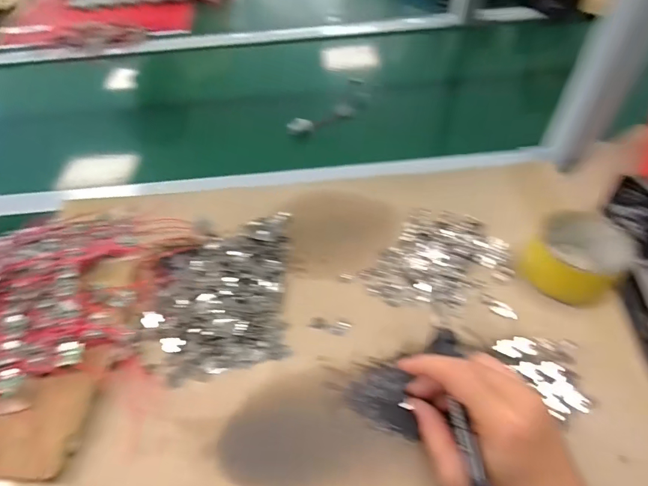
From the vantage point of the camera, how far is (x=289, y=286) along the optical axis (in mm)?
449

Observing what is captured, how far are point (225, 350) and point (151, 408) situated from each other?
0.268 ft

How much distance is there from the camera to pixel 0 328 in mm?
392

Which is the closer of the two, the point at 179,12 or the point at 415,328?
the point at 415,328

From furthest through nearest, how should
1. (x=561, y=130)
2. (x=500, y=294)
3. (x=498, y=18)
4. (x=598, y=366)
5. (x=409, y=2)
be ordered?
(x=409, y=2)
(x=498, y=18)
(x=561, y=130)
(x=500, y=294)
(x=598, y=366)

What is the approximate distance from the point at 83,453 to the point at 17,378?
0.315 feet

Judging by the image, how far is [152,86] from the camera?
4.797 ft

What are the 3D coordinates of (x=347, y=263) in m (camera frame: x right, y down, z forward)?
(0.025, 0.023, 0.473)

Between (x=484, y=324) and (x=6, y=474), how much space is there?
43.8 centimetres

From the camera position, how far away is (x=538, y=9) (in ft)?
3.111

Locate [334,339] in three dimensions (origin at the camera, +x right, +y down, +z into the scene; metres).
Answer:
(0.009, 0.094, 0.413)

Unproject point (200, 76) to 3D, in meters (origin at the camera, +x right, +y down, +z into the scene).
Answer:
(-0.405, -0.539, 1.414)

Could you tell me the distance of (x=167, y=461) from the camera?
1.117ft

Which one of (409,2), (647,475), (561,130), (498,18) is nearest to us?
(647,475)

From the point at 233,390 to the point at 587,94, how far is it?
1.659 feet

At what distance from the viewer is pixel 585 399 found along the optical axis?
375 millimetres

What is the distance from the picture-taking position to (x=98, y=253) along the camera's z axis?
0.458 m

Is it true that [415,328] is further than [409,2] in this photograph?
No

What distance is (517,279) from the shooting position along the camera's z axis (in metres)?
0.460

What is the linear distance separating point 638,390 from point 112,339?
47.6 cm

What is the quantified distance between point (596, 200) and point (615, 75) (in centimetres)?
13.6

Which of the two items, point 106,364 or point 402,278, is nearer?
point 106,364

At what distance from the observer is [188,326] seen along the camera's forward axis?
1.356 feet
